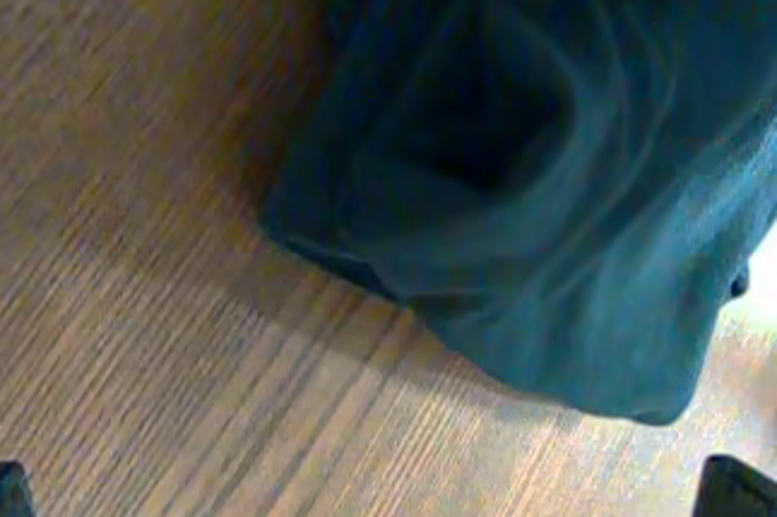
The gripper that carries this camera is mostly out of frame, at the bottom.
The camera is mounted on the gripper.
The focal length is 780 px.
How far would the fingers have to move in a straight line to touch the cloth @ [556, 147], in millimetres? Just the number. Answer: 72
